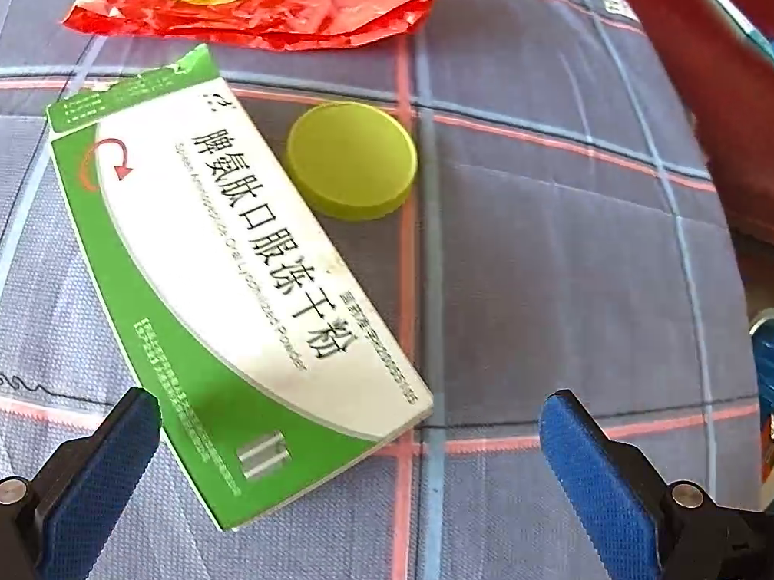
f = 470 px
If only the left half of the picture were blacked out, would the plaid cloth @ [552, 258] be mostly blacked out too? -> no
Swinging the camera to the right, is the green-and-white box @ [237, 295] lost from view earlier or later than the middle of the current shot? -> earlier
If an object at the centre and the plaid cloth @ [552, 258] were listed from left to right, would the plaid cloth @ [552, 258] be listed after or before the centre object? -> after
